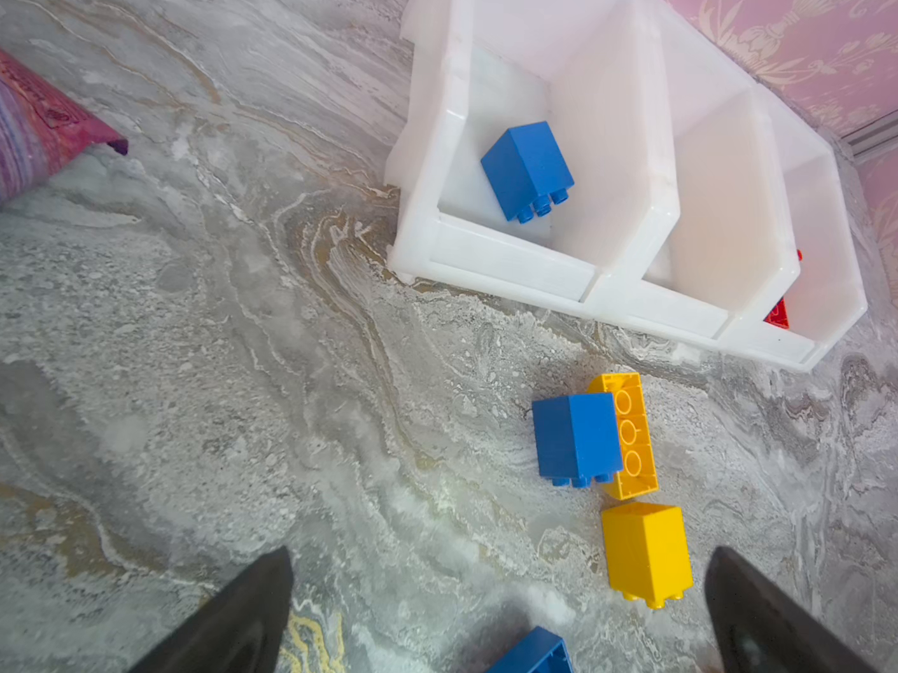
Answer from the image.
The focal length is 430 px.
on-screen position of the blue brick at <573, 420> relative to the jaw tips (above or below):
Above.
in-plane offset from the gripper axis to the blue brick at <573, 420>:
The sideways and vertical offset from the gripper's axis to the blue brick at <573, 420> is 1 inch right and 2 inches down.
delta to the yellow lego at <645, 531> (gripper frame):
Using the gripper's own axes, the move from the fingertips to the yellow lego at <645, 531> is 3 inches right, 4 inches down and 4 inches forward.
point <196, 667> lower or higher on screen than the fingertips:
Lower.
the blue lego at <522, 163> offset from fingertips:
1 inch right / 2 inches up / 7 inches forward.
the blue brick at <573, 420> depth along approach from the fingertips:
4 inches.
